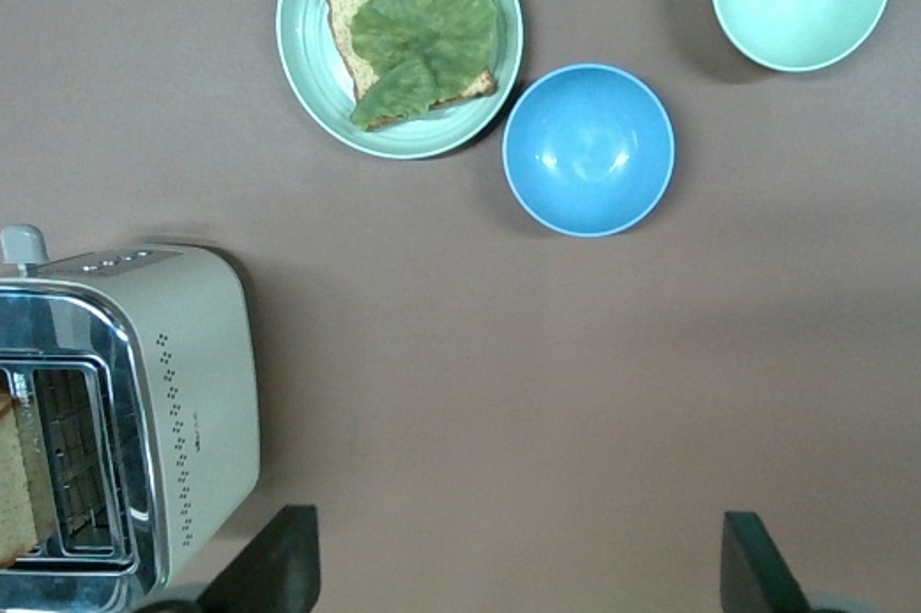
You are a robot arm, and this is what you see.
Operator: In photo terms, if a rope tied to the toaster is pulled rightwards, does the toaster move toward the centre or away from the centre?
Robot: Toward the centre.
Operator: Suppose a robot drags the toaster a little to the left. Relative to the image, is that away from the centre or toward the centre?
Robot: Away from the centre.
